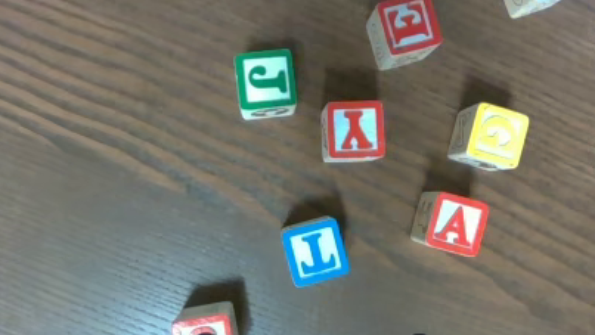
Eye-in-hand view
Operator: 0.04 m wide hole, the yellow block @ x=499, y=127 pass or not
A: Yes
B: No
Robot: A
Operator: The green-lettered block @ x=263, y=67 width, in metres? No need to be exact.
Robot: 0.03 m
